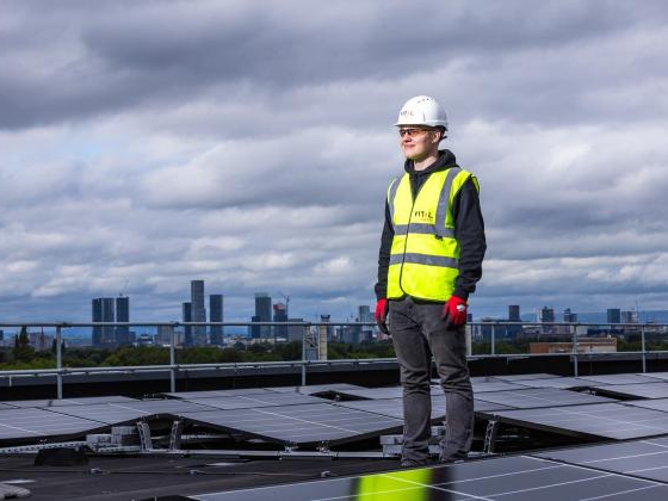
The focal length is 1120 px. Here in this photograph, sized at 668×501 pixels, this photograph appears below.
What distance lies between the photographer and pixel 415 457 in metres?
5.72

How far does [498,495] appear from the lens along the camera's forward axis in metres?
3.77

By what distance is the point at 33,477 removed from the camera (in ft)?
19.3

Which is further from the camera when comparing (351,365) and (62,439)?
(351,365)

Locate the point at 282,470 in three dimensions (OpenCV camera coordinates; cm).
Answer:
(-28, 117, 598)

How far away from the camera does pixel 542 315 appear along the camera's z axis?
28749 millimetres

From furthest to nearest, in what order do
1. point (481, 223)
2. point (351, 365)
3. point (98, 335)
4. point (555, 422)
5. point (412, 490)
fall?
point (351, 365)
point (98, 335)
point (555, 422)
point (481, 223)
point (412, 490)

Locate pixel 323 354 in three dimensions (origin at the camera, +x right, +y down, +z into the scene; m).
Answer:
(-0.13, 1.29, 13.89)

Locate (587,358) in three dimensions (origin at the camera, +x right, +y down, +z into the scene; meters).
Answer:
(4.35, 1.85, 19.40)

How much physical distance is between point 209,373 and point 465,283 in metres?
8.51

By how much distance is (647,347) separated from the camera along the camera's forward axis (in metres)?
18.8

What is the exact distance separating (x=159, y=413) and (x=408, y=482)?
4.07 m

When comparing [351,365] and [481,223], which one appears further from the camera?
[351,365]

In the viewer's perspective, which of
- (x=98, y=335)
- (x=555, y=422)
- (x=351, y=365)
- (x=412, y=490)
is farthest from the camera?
(x=351, y=365)

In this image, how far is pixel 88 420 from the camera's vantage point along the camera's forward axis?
7885 millimetres

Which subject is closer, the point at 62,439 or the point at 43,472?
the point at 43,472

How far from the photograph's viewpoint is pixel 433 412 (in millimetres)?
8056

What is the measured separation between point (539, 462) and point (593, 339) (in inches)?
553

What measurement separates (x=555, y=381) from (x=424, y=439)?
267 inches

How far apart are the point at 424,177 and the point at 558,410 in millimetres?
2598

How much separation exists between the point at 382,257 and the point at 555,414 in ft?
7.00

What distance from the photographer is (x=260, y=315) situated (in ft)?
99.4

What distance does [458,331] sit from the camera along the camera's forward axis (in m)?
5.58
